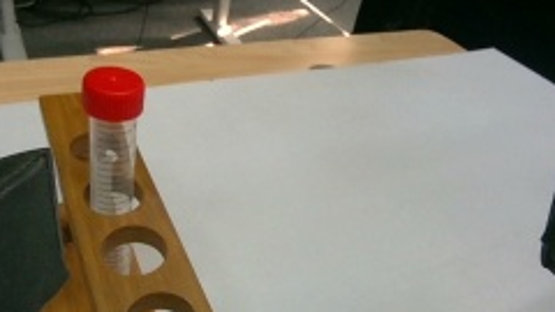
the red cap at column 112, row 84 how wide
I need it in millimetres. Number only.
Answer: 19
